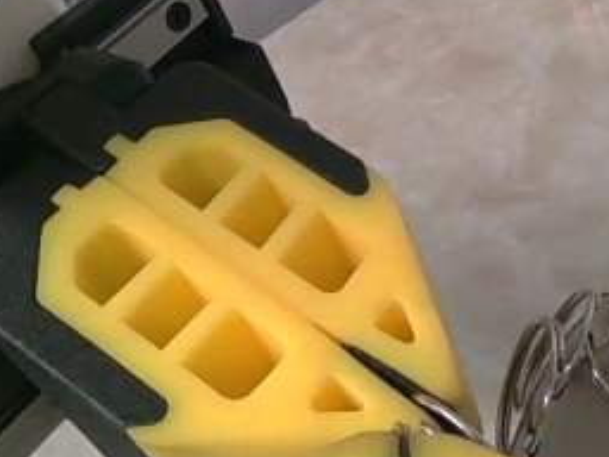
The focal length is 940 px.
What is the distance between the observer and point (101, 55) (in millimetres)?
158

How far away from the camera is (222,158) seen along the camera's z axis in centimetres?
14.4

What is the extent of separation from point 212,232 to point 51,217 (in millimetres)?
24

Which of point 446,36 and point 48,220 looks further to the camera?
point 446,36

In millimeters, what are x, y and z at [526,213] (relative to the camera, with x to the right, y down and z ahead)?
(117, -8, 484)

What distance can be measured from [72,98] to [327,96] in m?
0.518

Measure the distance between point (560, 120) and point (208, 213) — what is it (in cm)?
42.6

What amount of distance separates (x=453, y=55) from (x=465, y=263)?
205 millimetres

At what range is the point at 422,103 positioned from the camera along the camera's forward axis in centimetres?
60.3

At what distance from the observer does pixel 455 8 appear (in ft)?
2.220

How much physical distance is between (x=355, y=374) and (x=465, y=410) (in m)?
0.015

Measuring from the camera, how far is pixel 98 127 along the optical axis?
148 millimetres

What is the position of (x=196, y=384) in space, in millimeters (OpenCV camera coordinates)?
(-13, 20, 124)

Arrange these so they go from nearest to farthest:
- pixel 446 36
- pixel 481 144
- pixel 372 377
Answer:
pixel 372 377 < pixel 481 144 < pixel 446 36

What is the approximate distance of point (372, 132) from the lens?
60.2 cm

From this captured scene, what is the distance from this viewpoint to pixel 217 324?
0.423ft

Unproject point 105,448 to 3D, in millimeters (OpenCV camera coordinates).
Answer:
(-29, 32, 147)

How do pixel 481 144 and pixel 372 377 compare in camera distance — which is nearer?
pixel 372 377

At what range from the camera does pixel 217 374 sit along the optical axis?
129 mm

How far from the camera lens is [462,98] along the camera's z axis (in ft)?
1.923

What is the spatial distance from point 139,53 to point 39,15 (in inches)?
0.74

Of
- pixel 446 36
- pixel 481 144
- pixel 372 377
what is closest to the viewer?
pixel 372 377
